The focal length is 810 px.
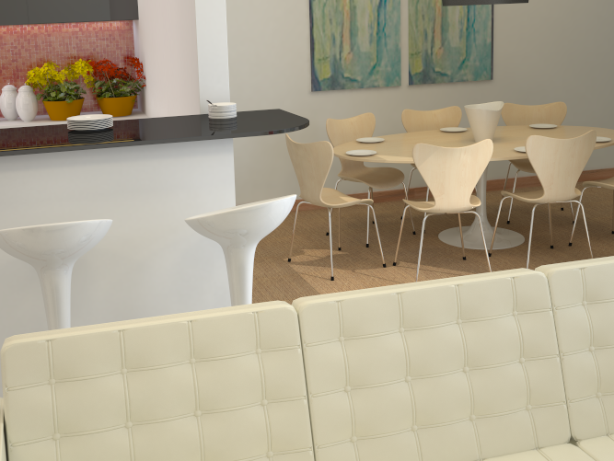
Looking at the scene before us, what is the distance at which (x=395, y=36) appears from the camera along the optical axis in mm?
6988

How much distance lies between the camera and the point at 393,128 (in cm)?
722

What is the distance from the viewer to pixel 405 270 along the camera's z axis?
549cm

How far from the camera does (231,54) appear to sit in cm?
657

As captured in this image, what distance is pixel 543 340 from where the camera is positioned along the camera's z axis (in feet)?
8.20

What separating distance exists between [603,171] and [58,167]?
6.10 meters

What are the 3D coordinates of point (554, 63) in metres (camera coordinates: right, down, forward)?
(2.28, -1.54, 7.59)

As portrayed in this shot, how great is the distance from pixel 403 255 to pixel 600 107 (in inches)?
127

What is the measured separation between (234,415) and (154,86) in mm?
3716

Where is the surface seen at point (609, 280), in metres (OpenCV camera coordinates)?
(0.91, 0.14, 2.58)

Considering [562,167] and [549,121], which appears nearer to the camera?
[562,167]

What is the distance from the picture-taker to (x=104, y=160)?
11.1 ft

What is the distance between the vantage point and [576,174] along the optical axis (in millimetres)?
5325

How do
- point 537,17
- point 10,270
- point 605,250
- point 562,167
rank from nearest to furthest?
point 10,270
point 562,167
point 605,250
point 537,17

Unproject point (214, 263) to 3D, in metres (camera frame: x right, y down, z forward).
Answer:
(-0.41, 0.15, 3.66)

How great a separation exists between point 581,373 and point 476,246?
3.49m

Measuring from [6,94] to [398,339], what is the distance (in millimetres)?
4454

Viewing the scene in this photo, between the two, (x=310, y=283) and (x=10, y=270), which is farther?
(x=310, y=283)

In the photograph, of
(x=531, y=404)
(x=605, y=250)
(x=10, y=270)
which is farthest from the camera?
(x=605, y=250)

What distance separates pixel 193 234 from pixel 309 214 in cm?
342

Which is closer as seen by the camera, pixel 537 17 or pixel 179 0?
pixel 179 0

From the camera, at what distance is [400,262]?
5.66 m

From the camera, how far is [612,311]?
2577 mm
